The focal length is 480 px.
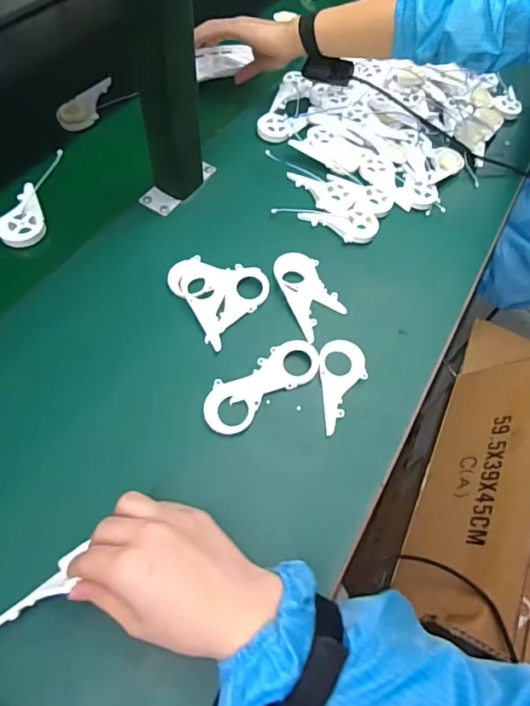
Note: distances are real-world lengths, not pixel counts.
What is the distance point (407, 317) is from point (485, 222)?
200 millimetres

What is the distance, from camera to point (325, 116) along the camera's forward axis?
63.7 cm

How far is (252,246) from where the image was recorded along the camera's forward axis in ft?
1.805

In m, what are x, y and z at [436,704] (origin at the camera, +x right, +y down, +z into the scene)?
(0.106, 0.209, 0.312)

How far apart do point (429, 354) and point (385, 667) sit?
0.906ft

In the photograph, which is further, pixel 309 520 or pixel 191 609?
pixel 309 520

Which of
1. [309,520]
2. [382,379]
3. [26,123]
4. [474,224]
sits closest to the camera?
[309,520]

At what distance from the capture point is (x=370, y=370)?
18.94 inches

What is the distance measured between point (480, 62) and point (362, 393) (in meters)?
0.422

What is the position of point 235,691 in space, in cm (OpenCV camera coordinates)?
(-1.5, 19.3, 31.2)

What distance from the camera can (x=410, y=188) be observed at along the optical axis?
0.592m

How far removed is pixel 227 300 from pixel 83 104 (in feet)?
1.205

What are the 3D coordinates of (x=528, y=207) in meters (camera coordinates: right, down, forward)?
(0.484, -0.268, 0.816)

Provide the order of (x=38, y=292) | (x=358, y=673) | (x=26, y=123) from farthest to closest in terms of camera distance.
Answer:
(x=26, y=123) > (x=38, y=292) > (x=358, y=673)

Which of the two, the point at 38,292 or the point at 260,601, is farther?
the point at 38,292

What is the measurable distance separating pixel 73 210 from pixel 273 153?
25.6 cm

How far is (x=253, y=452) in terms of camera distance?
1.479ft

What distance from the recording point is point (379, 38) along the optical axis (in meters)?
0.551

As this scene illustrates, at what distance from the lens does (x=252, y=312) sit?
19.95 inches

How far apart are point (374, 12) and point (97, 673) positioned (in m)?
0.702

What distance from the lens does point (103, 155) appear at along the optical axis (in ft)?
1.972

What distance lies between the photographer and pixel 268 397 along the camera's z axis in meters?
0.467
